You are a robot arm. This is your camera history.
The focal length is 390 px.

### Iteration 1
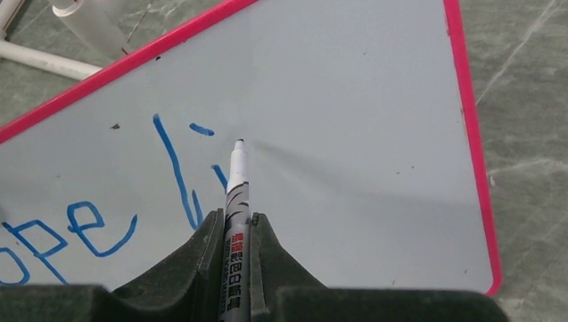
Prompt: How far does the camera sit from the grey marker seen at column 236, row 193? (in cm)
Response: 14.8 cm


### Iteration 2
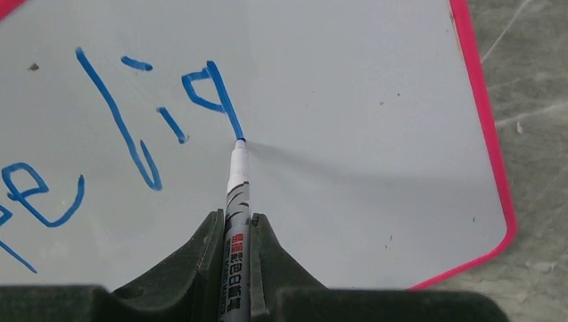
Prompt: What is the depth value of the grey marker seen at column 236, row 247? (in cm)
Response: 11.5 cm

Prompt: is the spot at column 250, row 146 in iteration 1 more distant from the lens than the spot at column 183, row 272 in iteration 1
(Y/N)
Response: Y


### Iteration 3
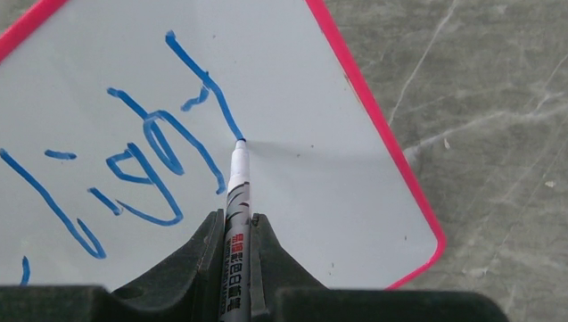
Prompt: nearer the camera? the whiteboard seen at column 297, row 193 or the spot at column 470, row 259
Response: The whiteboard seen at column 297, row 193

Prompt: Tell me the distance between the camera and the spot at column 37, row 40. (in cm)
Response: 13.0 cm


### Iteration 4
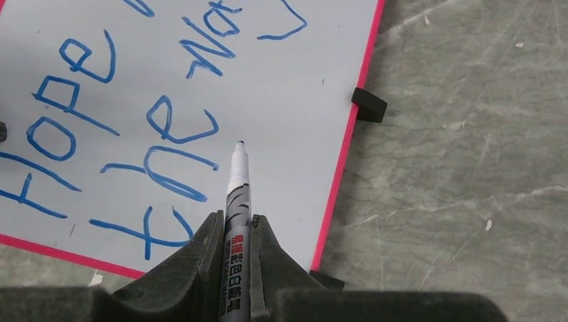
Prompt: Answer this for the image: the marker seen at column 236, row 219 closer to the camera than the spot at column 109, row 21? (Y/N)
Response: Y

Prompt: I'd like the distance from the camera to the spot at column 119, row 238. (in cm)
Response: 25.9 cm

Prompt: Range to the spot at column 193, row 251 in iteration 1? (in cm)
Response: 9.8 cm

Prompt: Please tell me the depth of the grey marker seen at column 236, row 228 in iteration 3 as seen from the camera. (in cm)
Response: 12.5 cm

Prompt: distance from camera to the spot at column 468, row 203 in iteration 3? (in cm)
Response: 31.4 cm

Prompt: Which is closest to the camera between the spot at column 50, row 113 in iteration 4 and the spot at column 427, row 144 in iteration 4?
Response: The spot at column 50, row 113 in iteration 4

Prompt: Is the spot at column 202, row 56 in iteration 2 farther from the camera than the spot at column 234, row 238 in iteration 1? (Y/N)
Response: Y

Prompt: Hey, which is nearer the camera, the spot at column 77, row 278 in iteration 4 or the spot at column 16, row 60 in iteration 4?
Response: The spot at column 16, row 60 in iteration 4

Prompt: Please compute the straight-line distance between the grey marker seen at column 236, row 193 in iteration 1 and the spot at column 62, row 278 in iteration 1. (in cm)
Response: 15.0 cm

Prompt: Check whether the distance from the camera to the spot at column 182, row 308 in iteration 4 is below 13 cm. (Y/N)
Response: Y

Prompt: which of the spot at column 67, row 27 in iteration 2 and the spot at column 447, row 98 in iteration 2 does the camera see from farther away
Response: The spot at column 447, row 98 in iteration 2

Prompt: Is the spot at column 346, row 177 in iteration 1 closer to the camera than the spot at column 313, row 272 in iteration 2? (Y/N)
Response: Y

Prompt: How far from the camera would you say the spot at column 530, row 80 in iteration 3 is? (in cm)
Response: 32.3 cm

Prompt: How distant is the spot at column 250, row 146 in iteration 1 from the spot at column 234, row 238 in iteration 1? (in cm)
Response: 7.9 cm

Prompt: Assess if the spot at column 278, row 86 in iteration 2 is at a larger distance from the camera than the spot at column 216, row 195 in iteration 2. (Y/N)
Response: N

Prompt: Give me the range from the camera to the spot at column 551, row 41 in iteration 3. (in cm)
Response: 32.5 cm

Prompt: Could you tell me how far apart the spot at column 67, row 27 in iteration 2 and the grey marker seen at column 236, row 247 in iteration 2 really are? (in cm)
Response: 10.5 cm

